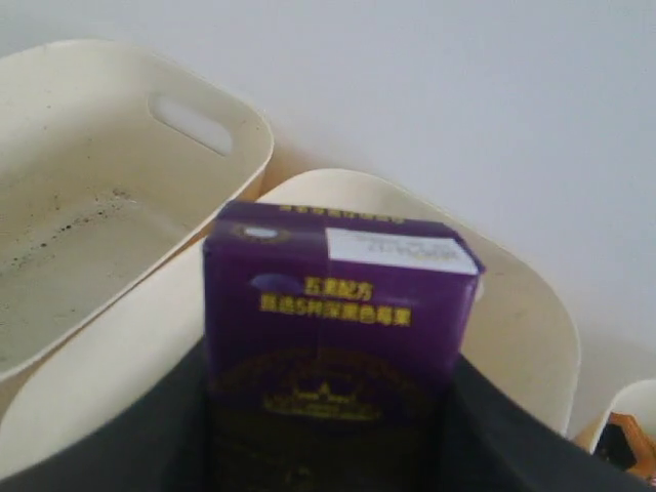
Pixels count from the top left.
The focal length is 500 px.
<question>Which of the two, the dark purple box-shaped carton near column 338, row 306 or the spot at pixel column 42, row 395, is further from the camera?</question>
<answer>spot at pixel column 42, row 395</answer>
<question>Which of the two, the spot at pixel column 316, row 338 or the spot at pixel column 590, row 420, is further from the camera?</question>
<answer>spot at pixel column 590, row 420</answer>
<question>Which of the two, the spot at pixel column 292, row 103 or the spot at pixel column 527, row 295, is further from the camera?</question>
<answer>spot at pixel column 292, row 103</answer>
